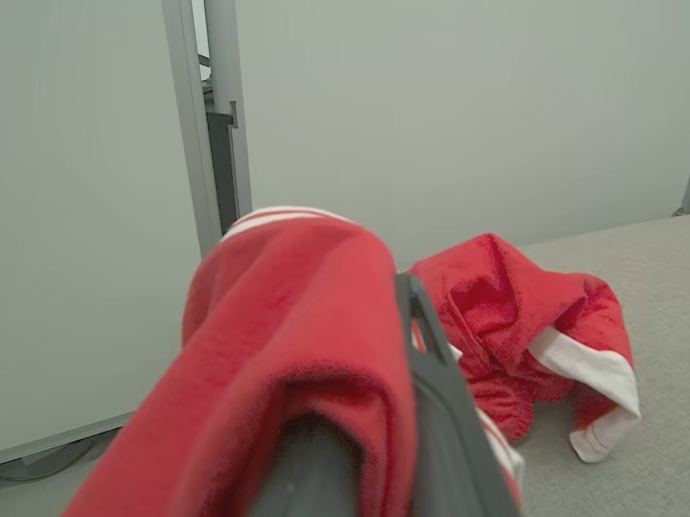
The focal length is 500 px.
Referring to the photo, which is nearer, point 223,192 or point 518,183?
point 223,192

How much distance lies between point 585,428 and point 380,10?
0.595m

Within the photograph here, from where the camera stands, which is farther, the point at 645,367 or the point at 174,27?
the point at 174,27

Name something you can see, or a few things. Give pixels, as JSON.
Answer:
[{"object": "cloth", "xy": [273, 348]}]

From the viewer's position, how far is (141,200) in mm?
628

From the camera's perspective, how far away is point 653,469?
243 mm

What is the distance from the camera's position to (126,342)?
0.688 m

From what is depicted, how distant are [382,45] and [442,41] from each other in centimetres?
10.0

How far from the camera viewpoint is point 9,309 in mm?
612

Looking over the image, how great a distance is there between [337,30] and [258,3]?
106 mm

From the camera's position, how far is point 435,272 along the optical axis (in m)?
0.279

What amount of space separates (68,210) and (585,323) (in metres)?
0.577

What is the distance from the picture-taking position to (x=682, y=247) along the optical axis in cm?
50.6

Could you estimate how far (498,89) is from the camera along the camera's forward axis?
784 millimetres

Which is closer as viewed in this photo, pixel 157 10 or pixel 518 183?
pixel 157 10

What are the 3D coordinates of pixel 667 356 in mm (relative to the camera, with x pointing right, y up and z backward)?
(228, -70, -325)

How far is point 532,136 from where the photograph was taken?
0.852 meters

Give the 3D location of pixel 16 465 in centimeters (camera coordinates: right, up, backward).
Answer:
(-47.9, -30.3, -74.0)
